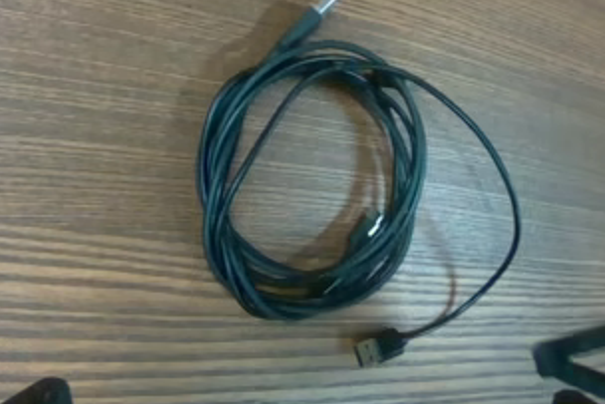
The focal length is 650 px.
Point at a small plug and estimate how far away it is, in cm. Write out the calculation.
Pixel: (383, 347)
Opposite edges: (359, 358), (404, 337)
Apparent size = √((404 - 359)² + (358 - 337)²) = 50 px
Physical size ≈ 2.7 cm
Distance from the camera = focal length · physical size / apparent size = 650 · 2.7 / 50 = 35.1 cm
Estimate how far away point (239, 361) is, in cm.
31.1
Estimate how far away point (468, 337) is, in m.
0.385
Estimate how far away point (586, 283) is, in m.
0.437
